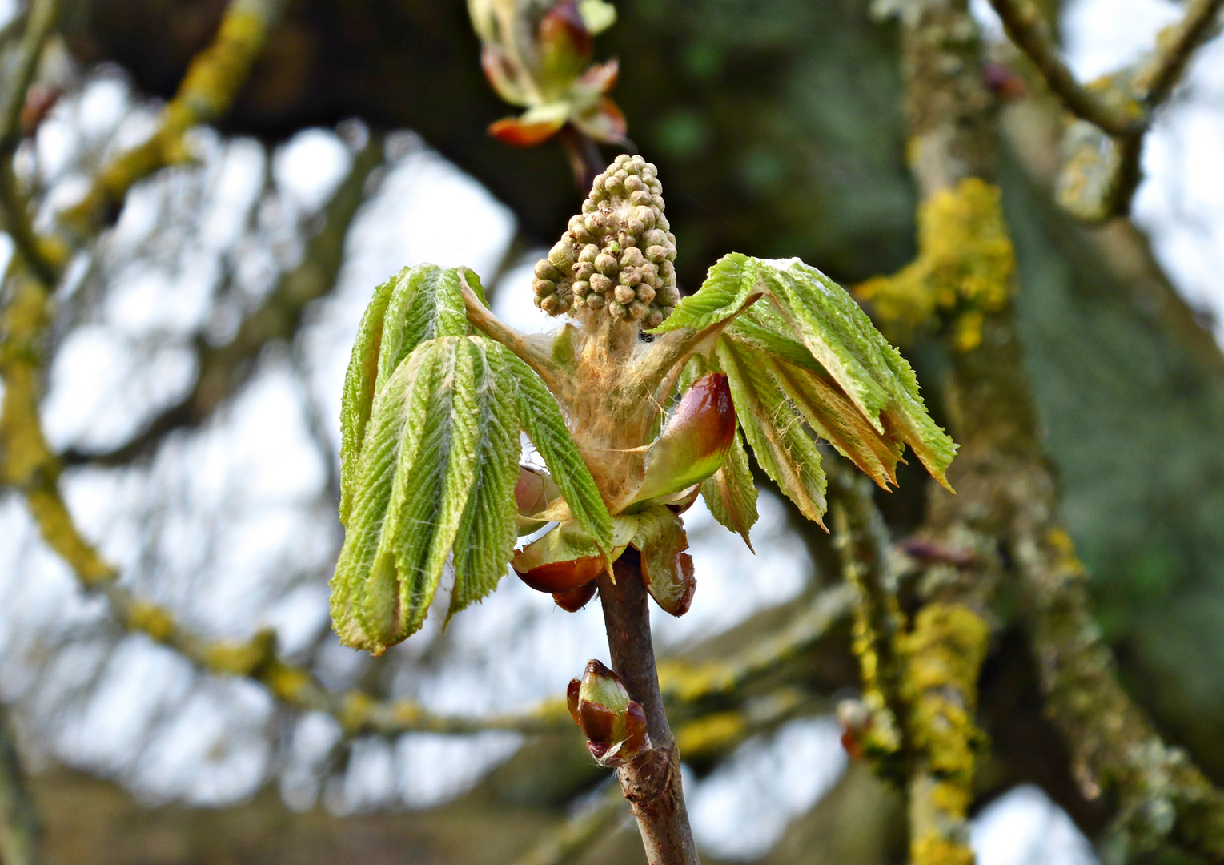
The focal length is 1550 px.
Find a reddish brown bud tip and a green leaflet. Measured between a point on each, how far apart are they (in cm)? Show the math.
Reddish brown bud tip: pixel (563, 575), depth ≈ 24.4 cm
Green leaflet: pixel (444, 485), depth ≈ 23.2 cm
Gap in the image plane ≈ 2.3 cm
Depth gap = 24.4 - 23.2 = 1.2 cm
Straight-line distance = √(gap in the image plane² + depth gap²) = √(2.3² + 1.2²) = 2.6 cm
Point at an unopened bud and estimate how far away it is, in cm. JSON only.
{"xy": [607, 716], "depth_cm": 23.6}
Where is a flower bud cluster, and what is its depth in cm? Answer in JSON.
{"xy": [615, 251], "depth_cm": 25.4}
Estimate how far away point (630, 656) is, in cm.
24.4
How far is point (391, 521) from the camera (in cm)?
23.0
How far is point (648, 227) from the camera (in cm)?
25.4
